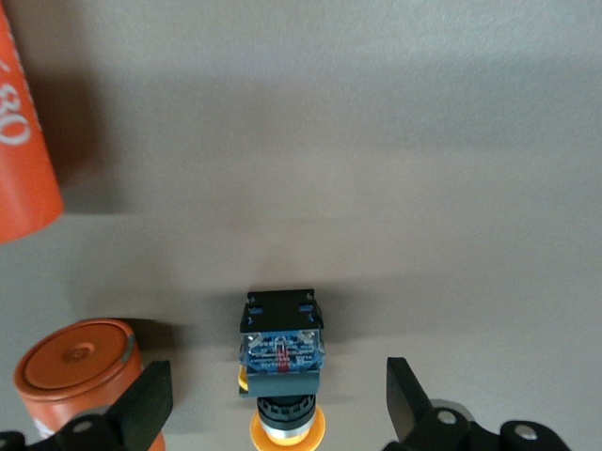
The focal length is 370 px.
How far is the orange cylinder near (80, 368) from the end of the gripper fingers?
8.4 cm
